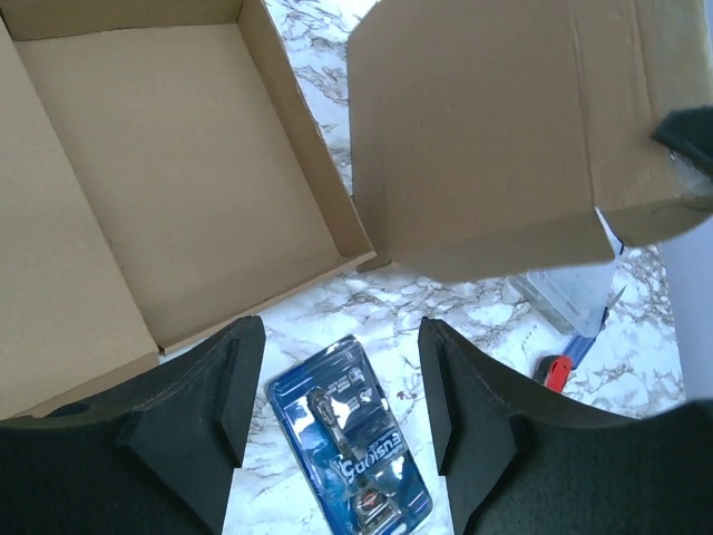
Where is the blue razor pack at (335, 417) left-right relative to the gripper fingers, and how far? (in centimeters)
For the blue razor pack at (335, 417): 1.5 cm left.
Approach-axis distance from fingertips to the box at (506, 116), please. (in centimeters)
18.0 cm forward.
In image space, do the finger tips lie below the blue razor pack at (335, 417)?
No.
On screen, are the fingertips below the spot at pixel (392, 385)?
No.
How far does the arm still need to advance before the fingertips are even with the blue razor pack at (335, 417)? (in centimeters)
Close to 7.3 cm.
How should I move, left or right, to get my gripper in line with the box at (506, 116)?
The box at (506, 116)? right.
